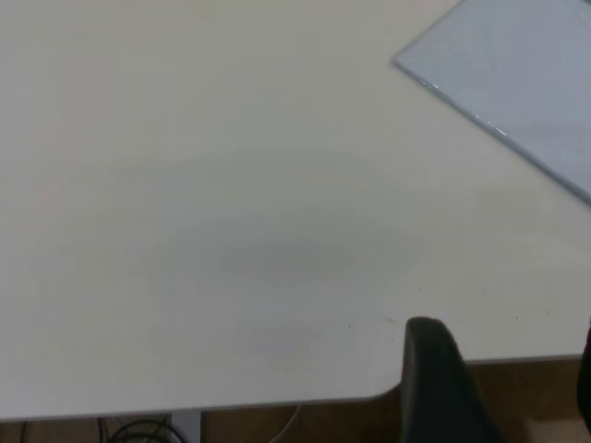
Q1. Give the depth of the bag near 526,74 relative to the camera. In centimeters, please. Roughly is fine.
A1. Approximately 58 cm

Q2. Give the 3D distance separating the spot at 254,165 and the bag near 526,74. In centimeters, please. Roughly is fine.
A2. Approximately 29 cm

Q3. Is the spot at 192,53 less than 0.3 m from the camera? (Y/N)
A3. N

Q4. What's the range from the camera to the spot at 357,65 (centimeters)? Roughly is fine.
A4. Approximately 59 cm

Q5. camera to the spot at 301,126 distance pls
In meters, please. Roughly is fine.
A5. Approximately 0.56 m

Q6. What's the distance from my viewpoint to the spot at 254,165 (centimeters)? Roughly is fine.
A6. Approximately 54 cm

